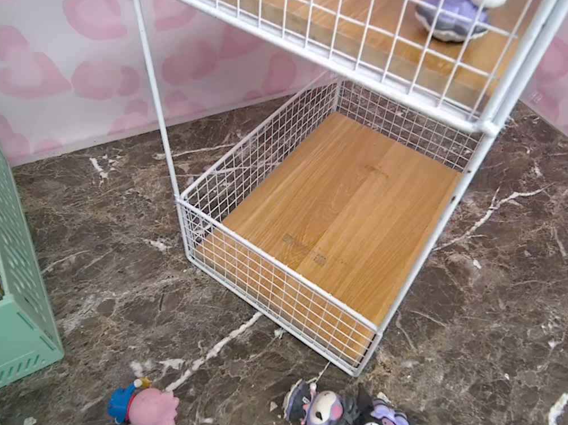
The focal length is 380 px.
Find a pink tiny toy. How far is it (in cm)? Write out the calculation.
Pixel: (141, 406)
Edge pixels: (112, 394), (175, 418)
Span in the image = sqrt((175 - 112)**2 + (418 - 394)**2) = 67 px
True span ~ 5.0 cm
Distance = focal length * true span / span in the image = 380 * 5.0 / 67 = 28.4 cm
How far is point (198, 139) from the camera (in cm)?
49.4
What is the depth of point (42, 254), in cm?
37.7
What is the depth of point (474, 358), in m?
0.36
